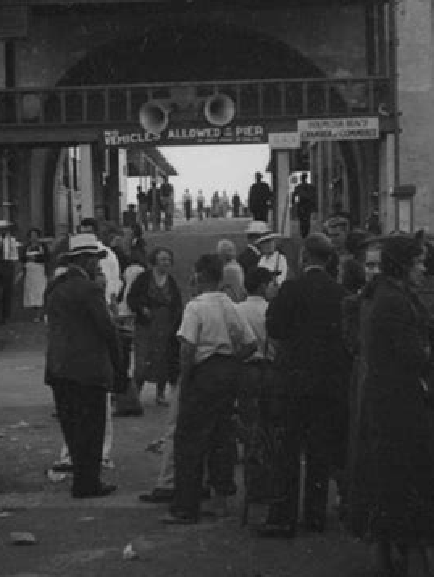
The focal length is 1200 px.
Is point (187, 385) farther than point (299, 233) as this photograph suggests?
No

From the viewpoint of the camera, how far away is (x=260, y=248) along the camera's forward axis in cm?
1262

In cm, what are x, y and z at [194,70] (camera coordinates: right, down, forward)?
(-51, -495, 2709)

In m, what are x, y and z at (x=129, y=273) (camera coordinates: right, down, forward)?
(-0.91, -0.15, 12.55)

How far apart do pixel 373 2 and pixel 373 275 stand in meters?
19.0

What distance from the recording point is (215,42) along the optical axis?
26773mm

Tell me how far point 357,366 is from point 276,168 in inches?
847

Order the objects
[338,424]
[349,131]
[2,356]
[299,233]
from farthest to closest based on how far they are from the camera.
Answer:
[299,233] → [349,131] → [2,356] → [338,424]

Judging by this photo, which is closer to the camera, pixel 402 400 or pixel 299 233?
pixel 402 400

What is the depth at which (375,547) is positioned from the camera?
245 inches

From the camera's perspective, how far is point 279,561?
683 centimetres

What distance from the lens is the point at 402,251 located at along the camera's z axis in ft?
20.0

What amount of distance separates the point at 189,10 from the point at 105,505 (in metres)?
18.8

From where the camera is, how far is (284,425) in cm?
745

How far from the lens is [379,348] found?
6067 millimetres

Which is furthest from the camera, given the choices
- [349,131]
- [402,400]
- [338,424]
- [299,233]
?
[299,233]

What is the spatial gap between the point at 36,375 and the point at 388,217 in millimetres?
11202

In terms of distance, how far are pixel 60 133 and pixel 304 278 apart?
17.2 m

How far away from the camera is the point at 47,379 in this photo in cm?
861

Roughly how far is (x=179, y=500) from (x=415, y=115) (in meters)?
18.6

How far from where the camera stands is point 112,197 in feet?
91.8

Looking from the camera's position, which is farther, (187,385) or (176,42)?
(176,42)

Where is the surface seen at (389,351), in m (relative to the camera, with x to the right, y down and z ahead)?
(0.87, 0.32, 6.05)
